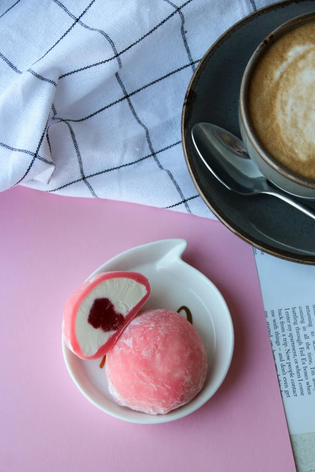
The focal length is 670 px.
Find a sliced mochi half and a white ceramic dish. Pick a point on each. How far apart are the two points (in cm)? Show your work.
Sliced mochi half: pixel (102, 311), depth ~ 31.4 cm
White ceramic dish: pixel (171, 297), depth ~ 33.5 cm
Difference across the image ~ 3.3 cm
Depth difference = 33.5 - 31.4 = 2.1 cm
Distance = sqrt(difference across the image**2 + depth difference**2) = sqrt(3.3**2 + 2.1**2) = 3.9 cm
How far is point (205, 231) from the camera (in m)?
0.349
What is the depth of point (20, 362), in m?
0.335
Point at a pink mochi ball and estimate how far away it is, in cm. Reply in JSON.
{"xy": [157, 363], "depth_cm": 30.3}
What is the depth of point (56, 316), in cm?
34.0
